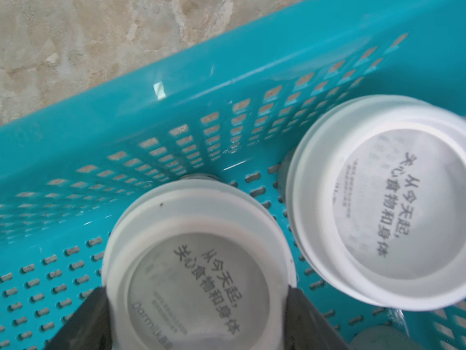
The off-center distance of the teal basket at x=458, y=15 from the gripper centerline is 3 inches right.
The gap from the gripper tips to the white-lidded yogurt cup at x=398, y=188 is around 3 inches.
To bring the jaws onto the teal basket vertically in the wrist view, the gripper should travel 3 inches up.
